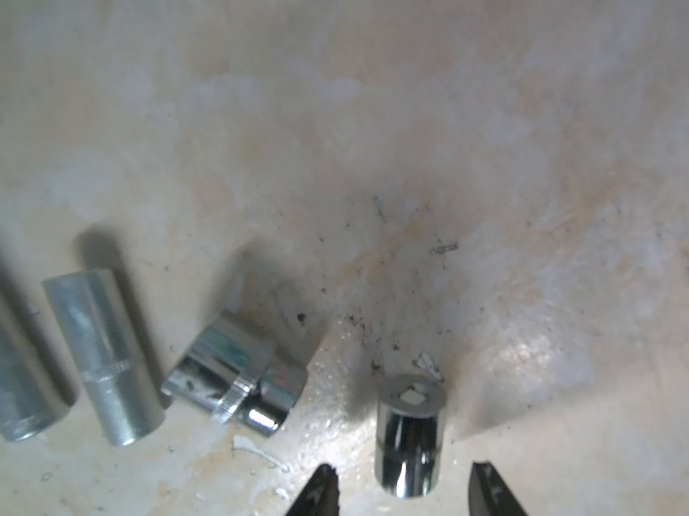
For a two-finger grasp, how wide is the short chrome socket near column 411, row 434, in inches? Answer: about 0.7 in
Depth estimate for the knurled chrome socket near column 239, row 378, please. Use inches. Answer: about 3.4 in
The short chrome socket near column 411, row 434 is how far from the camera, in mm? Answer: about 88 mm
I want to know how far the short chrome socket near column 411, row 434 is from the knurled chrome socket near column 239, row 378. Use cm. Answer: about 4.6 cm
